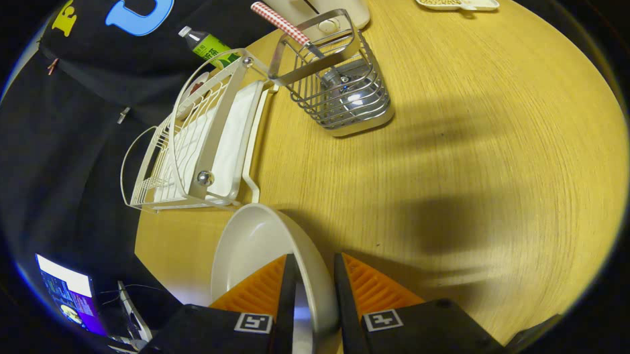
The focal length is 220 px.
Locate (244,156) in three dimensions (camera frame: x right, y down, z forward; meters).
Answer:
(-0.088, -0.029, 0.264)

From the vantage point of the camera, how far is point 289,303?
0.09m

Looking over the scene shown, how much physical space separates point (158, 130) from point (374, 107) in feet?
1.86

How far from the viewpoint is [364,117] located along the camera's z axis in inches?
7.01

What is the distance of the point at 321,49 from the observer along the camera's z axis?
0.30 m

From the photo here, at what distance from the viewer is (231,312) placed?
0.07 m

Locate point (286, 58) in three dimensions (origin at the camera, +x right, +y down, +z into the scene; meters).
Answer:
(-0.053, -0.256, 0.357)

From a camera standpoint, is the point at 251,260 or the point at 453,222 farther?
the point at 251,260

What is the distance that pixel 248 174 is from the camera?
0.25m

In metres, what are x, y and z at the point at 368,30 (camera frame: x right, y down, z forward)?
(0.085, -0.263, 0.264)

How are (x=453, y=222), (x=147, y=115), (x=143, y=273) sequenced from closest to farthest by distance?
1. (x=453, y=222)
2. (x=143, y=273)
3. (x=147, y=115)

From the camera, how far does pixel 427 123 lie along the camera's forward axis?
167 millimetres

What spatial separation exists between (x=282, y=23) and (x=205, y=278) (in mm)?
367

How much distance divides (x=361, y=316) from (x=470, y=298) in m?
0.09

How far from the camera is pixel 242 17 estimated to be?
48.1 cm

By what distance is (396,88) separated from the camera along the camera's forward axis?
199 mm

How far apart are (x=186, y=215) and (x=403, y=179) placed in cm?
36.7

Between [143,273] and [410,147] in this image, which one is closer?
[410,147]

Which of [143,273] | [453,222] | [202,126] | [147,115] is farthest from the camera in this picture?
[147,115]

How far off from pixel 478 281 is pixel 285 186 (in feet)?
0.67

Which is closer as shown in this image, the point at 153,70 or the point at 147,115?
the point at 153,70

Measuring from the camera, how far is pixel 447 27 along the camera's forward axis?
0.602 ft

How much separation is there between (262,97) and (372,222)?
253mm
